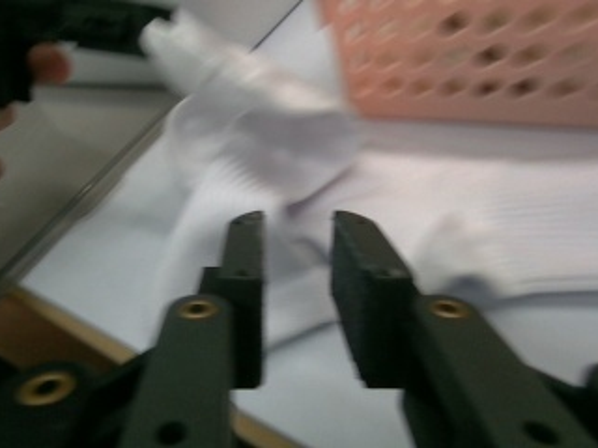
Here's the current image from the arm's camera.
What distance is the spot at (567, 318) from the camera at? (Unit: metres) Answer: 0.141
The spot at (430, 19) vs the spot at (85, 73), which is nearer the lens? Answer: spot at (430, 19)
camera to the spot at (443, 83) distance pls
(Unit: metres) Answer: 0.203
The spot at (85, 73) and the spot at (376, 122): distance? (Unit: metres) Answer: 0.284
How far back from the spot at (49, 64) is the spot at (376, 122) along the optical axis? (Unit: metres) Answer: 0.048
